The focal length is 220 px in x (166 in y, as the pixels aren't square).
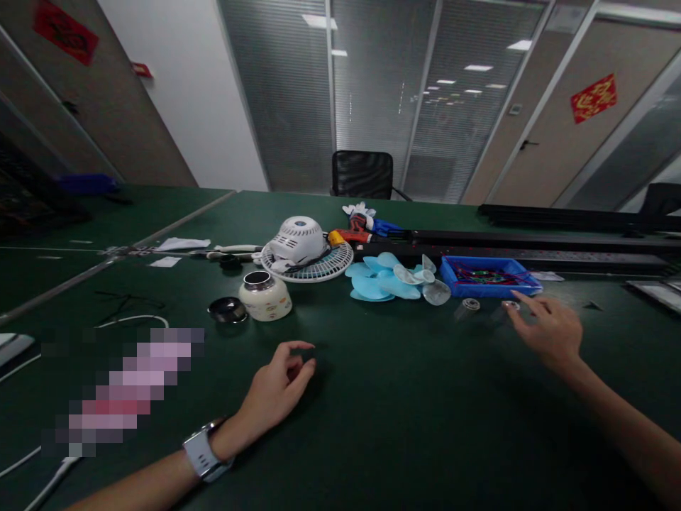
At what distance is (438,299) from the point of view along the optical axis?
1.498 feet

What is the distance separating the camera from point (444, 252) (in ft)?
1.77

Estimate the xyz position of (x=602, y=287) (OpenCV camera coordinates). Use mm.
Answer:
(675, 112, 470)

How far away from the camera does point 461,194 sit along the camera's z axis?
2.86 meters

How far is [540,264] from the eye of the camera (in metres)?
0.52

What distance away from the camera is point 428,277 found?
45.9 centimetres

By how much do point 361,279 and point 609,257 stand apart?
0.72 metres

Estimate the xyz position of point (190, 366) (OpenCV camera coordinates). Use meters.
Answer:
(-0.227, 0.229, 0.383)

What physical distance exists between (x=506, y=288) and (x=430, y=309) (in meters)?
0.19

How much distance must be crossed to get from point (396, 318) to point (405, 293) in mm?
69

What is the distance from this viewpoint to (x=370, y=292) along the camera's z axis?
44.9cm

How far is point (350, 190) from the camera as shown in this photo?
5.390 feet

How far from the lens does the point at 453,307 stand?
444 millimetres

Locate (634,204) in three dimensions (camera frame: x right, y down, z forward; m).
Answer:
(3.822, -0.896, 2.328)

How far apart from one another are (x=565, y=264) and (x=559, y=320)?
0.41 metres

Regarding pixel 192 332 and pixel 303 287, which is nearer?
pixel 192 332

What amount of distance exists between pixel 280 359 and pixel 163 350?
188 mm

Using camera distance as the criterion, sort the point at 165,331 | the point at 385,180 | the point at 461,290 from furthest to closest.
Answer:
the point at 385,180
the point at 461,290
the point at 165,331

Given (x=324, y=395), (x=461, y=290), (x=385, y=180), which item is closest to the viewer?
(x=324, y=395)

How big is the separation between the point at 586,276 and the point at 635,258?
18.8 centimetres

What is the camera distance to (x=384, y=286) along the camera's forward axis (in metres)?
0.45

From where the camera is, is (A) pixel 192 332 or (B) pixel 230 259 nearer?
(A) pixel 192 332
